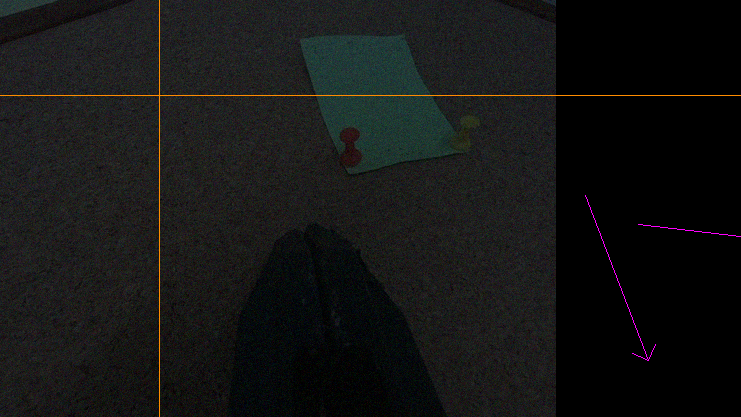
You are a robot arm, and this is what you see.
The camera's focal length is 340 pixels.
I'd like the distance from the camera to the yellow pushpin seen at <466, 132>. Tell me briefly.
Somewhere near 12.9 cm.

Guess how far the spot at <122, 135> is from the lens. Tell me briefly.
Maybe 12.6 cm.

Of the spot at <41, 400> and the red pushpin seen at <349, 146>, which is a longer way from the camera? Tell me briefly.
It would be the red pushpin seen at <349, 146>.

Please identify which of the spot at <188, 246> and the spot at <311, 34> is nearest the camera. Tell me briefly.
I'd say the spot at <188, 246>.

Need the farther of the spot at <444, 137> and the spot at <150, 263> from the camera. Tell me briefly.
The spot at <444, 137> lies farther out.

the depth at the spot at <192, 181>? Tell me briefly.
Close to 11.6 cm.

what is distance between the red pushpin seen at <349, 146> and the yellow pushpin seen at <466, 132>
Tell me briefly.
roughly 4.9 cm

